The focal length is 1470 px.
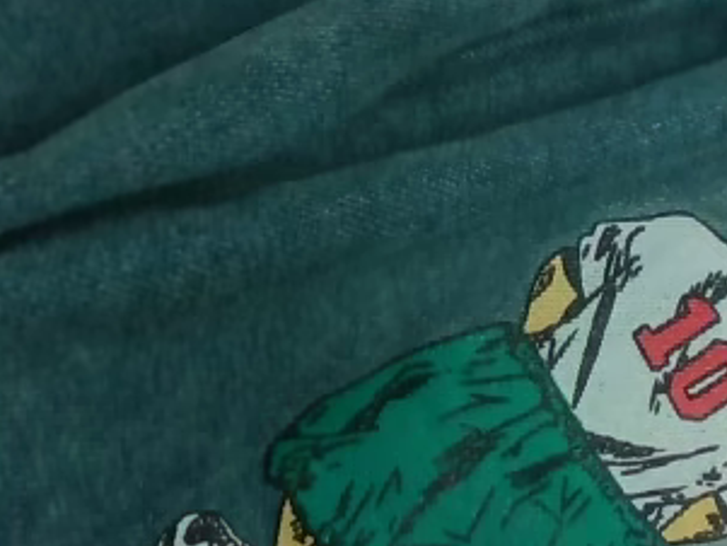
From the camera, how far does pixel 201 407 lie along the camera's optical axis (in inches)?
8.15

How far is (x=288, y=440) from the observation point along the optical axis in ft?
0.704

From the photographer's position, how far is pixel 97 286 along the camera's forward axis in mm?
187

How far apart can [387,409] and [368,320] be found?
0.014 meters

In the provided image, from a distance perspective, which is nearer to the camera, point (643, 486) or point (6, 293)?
point (6, 293)

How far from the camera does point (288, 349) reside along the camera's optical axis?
0.218 metres

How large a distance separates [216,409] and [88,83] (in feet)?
0.179

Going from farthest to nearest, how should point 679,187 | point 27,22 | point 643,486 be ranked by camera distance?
1. point 679,187
2. point 643,486
3. point 27,22

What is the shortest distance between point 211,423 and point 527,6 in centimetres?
8.5

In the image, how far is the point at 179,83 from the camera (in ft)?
0.658

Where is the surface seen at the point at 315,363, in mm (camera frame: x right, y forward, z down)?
(-7, 221, 14)

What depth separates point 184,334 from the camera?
205 mm

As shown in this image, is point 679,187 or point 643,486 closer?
point 643,486

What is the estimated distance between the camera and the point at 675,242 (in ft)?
0.891

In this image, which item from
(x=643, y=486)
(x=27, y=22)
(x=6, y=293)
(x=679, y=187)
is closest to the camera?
(x=6, y=293)

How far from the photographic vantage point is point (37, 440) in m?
0.188

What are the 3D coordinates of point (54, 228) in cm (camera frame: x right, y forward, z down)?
(-3.9, 18.7, -0.6)

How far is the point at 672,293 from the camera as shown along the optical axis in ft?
0.874

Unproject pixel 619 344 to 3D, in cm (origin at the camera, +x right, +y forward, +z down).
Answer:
(4.4, 25.5, 1.2)

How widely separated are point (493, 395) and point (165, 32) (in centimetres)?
7.8

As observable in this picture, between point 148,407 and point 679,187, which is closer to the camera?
point 148,407

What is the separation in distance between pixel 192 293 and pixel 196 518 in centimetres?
3.1

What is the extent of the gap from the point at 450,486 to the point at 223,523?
0.040 metres
